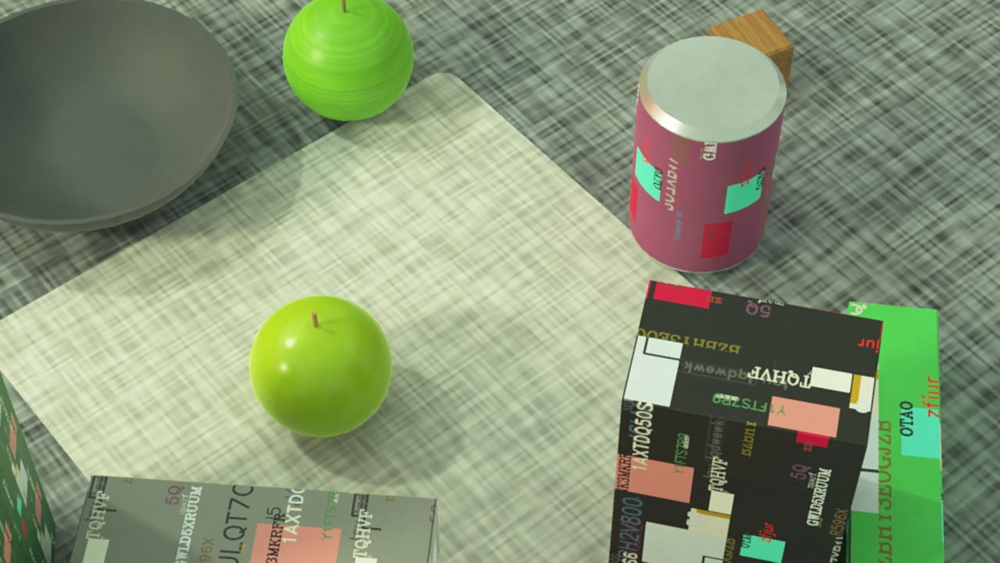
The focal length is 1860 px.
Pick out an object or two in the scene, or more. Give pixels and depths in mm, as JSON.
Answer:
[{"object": "can", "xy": [705, 152], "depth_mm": 918}, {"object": "box", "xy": [741, 429], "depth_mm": 754}]

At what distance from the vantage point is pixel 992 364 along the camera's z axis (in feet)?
3.14

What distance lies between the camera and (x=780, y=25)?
1.12 metres

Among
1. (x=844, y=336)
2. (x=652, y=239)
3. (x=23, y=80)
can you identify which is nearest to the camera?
(x=844, y=336)

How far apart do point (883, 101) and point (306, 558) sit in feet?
1.51

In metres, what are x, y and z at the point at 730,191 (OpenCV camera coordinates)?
(0.117, -0.046, 0.941)

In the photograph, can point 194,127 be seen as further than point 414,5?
No

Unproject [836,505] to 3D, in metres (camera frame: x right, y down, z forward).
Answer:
(0.141, 0.094, 0.780)

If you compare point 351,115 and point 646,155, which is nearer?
point 646,155

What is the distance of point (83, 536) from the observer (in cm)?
82.8

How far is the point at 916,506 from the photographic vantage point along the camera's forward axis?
0.86 metres

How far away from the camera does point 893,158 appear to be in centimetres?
104.8

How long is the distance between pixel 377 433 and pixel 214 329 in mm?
110

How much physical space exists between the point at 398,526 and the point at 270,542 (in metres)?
0.06

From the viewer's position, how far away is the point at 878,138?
105.8 cm

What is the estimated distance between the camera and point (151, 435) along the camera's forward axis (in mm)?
932

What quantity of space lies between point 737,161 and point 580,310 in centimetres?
12.0

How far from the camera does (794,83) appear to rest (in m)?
1.09
